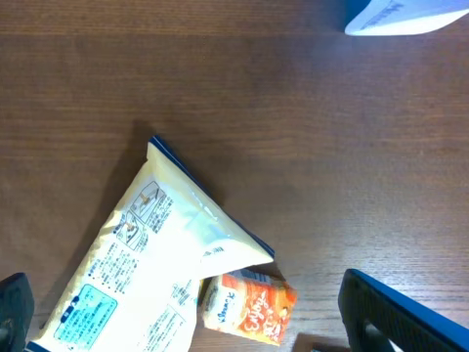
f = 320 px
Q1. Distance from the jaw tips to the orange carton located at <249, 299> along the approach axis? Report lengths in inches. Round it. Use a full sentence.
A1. The along-axis distance from the fingertips to the orange carton located at <249, 299> works out to 5 inches.

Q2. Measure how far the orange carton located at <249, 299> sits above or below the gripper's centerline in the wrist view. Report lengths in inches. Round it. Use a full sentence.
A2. In the eye-in-hand camera, the up/down gap between the gripper's aim and the orange carton located at <249, 299> is 6 inches down.

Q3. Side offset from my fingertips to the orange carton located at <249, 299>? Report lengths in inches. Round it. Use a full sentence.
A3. The off-center distance of the orange carton located at <249, 299> from the gripper centerline is 2 inches to the right.

